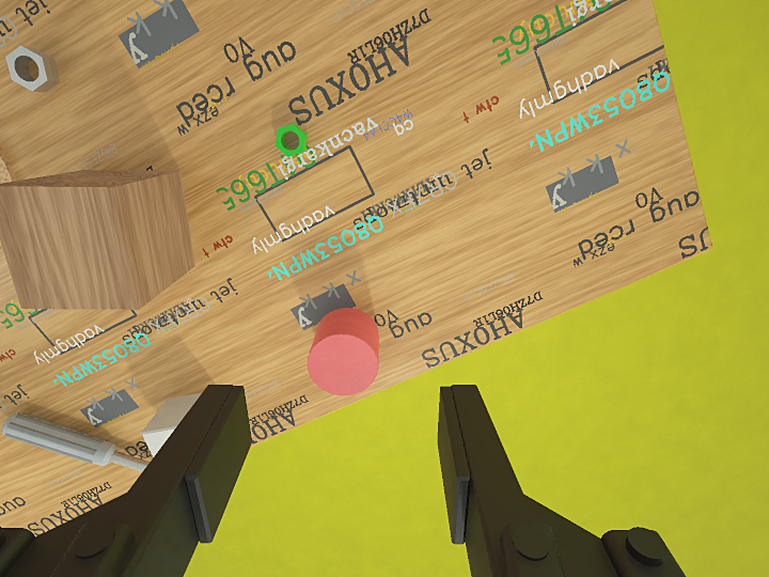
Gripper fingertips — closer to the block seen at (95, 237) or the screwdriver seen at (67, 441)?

The block.

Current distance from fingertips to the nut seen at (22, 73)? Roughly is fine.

Approximately 11 in.

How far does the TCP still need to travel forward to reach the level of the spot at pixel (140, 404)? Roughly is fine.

Approximately 7 in.

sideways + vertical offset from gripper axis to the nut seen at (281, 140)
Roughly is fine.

Left by 2 in, then up by 2 in.

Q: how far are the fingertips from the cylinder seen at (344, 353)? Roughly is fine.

Approximately 7 in.

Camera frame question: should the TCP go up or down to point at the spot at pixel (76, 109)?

Up.

